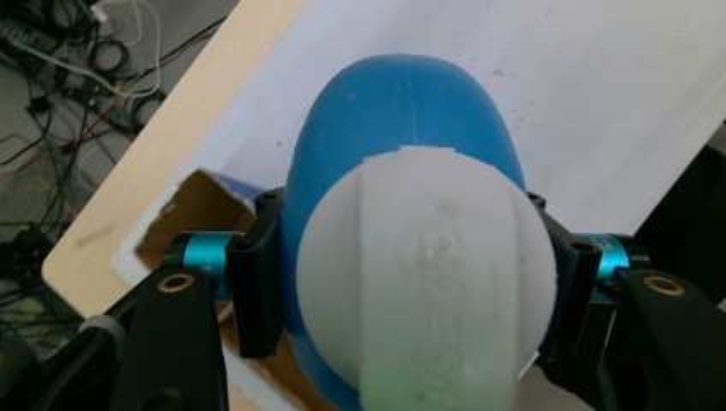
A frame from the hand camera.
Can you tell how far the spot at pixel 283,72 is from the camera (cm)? 49.6 cm or so.
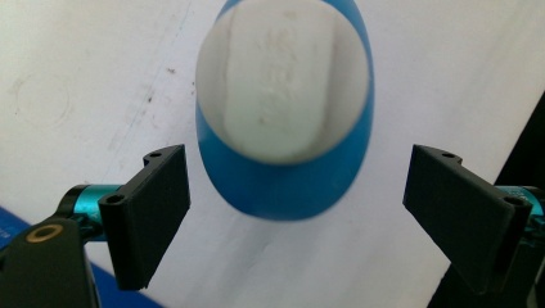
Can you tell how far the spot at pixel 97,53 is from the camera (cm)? 25.2 cm or so.
